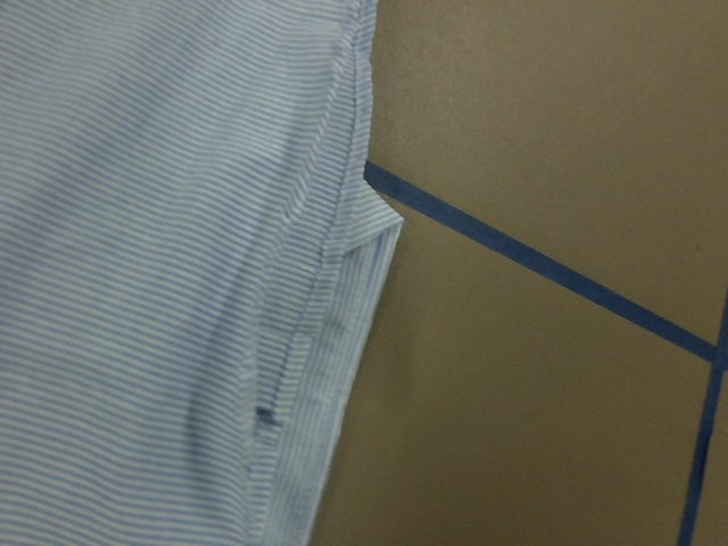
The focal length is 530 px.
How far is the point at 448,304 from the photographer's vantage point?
0.231 metres

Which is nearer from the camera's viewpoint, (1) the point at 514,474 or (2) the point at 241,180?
(2) the point at 241,180

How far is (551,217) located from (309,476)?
6.41 inches

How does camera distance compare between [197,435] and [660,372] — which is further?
[660,372]

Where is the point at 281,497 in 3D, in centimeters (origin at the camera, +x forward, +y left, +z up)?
(19.7, 3.1, -8.5)

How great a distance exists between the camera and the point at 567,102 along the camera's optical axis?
267mm

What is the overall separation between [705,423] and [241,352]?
255 mm

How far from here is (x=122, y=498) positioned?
6.64 inches

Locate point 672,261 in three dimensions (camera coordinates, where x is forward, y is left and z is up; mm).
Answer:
(287, -168, 6)

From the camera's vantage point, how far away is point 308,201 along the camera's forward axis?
20.5 cm

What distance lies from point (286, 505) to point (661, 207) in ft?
0.803

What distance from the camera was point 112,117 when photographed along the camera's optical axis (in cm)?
17.9

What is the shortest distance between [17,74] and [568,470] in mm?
274

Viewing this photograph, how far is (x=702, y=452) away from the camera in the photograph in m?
0.281

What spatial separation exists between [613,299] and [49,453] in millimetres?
252

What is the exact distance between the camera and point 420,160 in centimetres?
23.1

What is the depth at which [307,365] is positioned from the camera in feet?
0.671

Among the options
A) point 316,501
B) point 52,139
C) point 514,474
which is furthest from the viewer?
point 514,474

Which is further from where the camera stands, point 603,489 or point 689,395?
point 689,395

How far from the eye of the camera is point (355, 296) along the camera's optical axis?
213 millimetres

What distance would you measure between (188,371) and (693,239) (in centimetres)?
27.5

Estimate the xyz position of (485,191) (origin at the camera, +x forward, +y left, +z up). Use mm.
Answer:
(243, -55, 37)

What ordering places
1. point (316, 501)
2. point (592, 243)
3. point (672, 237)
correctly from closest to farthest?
point (316, 501), point (592, 243), point (672, 237)
